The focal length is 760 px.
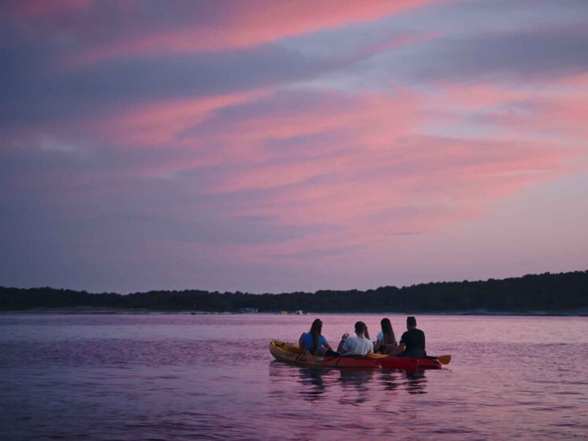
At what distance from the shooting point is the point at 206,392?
2322 centimetres

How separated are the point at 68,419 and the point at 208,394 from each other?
5.54 meters

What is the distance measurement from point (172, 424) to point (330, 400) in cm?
560

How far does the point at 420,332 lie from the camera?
31.5m

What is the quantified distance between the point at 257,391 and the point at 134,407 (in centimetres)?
473

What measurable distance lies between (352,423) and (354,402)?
12.9 ft

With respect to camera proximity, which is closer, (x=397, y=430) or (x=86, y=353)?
(x=397, y=430)

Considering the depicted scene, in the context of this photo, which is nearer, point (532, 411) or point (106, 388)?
point (532, 411)

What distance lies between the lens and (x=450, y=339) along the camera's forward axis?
5992cm

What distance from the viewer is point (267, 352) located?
44.3m

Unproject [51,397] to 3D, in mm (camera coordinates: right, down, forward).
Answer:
(-6931, 5088, 22201)

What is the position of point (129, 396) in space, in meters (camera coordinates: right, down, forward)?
(-4.76, 5.12, 22.31)

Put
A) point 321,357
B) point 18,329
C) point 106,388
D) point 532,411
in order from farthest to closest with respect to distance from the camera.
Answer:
point 18,329, point 321,357, point 106,388, point 532,411

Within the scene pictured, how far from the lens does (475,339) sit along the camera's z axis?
61.0 meters

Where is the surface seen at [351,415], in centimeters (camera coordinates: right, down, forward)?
(140, 471, 1831)

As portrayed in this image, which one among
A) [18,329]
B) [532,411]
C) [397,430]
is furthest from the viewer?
[18,329]

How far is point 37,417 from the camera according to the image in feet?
60.1

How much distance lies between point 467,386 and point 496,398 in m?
3.31

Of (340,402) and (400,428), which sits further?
(340,402)

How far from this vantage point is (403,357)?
99.4ft

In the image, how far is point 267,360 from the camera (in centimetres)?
3717

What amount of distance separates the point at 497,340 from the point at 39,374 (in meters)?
38.7

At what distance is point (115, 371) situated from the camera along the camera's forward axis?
3102cm
